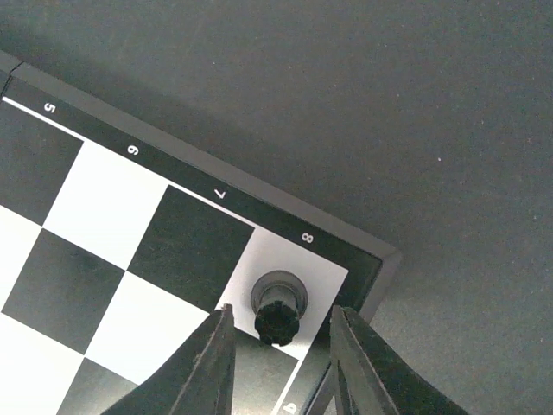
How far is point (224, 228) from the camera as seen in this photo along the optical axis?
0.357 ft

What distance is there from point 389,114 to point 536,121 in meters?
0.053

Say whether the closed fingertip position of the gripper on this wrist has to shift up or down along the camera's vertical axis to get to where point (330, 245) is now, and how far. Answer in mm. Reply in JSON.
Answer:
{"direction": "up", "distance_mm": 21}

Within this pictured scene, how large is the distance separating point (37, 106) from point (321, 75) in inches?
3.85

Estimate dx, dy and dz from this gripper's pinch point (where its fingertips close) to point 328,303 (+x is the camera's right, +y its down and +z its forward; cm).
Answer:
(1.5, -0.3, 1.2)

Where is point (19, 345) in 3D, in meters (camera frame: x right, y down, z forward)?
(-0.084, 0.045, 0.110)

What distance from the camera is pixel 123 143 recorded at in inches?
4.33

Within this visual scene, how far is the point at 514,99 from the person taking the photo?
4.79 inches

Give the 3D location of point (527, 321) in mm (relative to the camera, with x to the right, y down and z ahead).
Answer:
(93, 41, 122)

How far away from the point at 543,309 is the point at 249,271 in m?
0.108

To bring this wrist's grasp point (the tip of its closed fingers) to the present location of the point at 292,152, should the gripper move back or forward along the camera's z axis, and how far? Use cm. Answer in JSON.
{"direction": "forward", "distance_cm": 2.8}

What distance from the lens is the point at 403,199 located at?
0.402 ft

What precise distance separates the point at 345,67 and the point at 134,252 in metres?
0.098

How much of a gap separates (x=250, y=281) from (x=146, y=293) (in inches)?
1.34

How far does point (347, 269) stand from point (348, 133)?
1.94 inches

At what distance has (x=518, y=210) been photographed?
12.2 centimetres

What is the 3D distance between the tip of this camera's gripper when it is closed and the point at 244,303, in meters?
0.018

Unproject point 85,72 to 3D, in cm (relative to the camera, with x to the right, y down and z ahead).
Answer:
(-7.0, -5.1, 12.5)

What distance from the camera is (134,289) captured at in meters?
0.109

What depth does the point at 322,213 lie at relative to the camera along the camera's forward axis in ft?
0.358

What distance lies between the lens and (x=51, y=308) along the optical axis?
0.110m

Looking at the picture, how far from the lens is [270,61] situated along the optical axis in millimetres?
124
